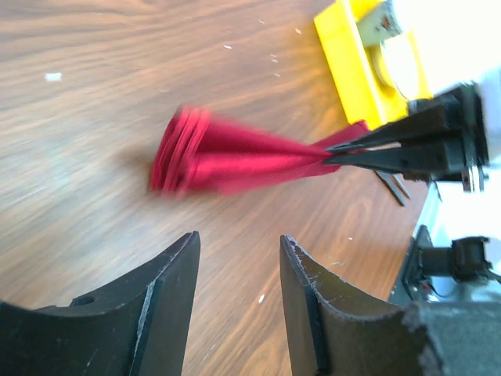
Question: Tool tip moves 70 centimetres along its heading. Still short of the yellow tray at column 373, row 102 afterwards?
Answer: Nope

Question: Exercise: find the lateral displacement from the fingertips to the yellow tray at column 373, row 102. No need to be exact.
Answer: Roughly 8 inches right.

